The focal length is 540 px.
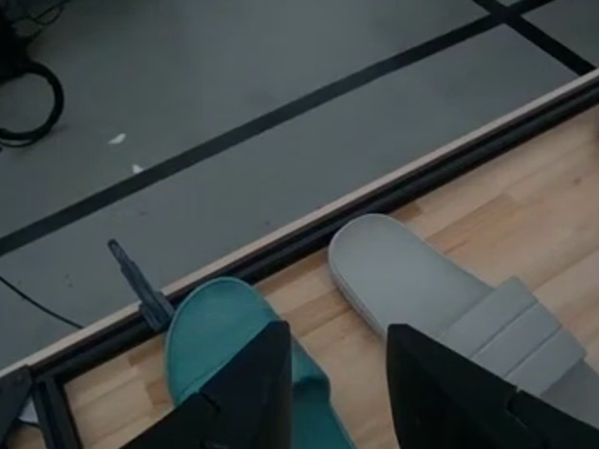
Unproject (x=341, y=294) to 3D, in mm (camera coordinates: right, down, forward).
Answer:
(36, 61, 469)

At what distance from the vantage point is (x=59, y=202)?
5.567 ft

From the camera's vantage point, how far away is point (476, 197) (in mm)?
519

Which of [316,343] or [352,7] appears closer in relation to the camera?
[316,343]

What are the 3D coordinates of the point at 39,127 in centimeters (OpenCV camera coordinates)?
(-90.4, -33.4, 187.9)

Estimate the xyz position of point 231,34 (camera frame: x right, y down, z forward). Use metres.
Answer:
(-0.268, -0.740, 2.157)

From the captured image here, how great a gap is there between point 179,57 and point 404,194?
178.0 cm

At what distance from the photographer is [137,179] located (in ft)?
5.67

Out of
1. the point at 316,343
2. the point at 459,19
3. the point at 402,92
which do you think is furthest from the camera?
the point at 459,19

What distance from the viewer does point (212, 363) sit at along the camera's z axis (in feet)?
1.25

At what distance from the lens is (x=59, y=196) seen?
1.72 metres

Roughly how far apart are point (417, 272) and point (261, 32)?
6.215 feet

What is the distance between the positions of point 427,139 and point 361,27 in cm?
64.2

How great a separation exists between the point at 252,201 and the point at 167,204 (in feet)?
0.86

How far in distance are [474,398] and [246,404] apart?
0.03 m

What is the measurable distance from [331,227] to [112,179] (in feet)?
4.60

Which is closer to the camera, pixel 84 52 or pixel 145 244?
pixel 145 244

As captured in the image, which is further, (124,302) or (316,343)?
(124,302)

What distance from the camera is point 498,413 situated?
6.7 cm

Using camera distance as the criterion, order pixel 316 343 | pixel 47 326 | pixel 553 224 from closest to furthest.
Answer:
pixel 316 343 → pixel 553 224 → pixel 47 326

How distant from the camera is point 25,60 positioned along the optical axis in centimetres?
188.1

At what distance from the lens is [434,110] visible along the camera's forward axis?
1.81 metres

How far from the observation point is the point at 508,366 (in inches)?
14.19
